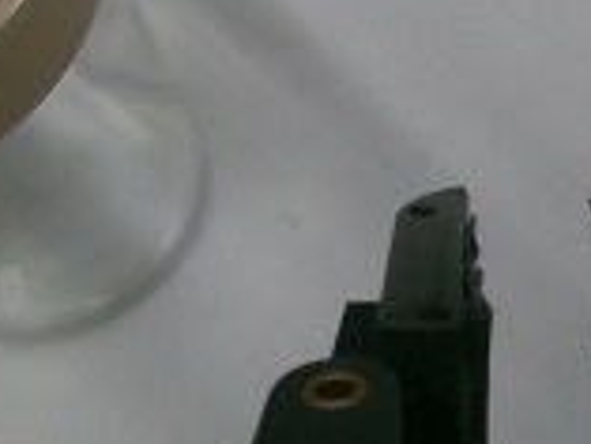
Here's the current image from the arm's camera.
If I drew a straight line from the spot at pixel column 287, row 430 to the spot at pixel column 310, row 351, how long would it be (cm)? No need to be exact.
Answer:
about 13 cm
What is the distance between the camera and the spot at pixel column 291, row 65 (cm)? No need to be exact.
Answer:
about 23 cm
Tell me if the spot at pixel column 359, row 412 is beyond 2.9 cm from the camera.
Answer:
yes
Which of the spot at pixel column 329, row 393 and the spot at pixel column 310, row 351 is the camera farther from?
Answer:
the spot at pixel column 310, row 351
